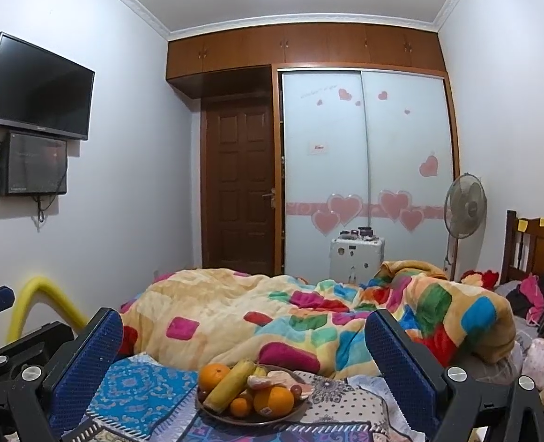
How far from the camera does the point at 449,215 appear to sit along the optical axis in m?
1.608

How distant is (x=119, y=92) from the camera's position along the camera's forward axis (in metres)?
1.724

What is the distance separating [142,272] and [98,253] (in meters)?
0.569

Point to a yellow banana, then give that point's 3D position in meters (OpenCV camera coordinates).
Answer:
[228, 384], at (-0.062, 0.255, 0.397)

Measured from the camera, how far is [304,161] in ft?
7.505

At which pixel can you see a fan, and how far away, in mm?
[464, 207], 1582 mm

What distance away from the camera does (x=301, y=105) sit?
88.76 inches

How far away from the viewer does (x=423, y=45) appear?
6.481 feet

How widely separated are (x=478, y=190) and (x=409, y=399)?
201.4 centimetres

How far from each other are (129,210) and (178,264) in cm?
96.5

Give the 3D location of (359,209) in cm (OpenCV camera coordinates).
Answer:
(69.7, -9.5, 223.0)

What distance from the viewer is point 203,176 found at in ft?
9.986

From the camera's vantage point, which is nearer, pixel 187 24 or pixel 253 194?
pixel 187 24

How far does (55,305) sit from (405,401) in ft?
5.429

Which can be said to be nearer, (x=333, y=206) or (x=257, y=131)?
(x=333, y=206)

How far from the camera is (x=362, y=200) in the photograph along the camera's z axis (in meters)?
2.219

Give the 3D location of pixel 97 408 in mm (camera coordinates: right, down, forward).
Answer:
(-290, 321, 349)

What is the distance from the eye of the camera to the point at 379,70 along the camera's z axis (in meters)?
2.078
